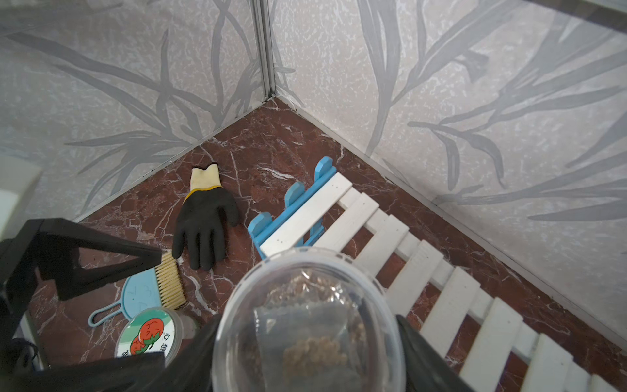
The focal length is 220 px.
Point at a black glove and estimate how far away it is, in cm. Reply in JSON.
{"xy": [199, 230], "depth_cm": 45.2}
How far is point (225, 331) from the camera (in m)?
0.079
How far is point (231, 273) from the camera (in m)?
0.439
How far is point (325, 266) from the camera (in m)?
0.084
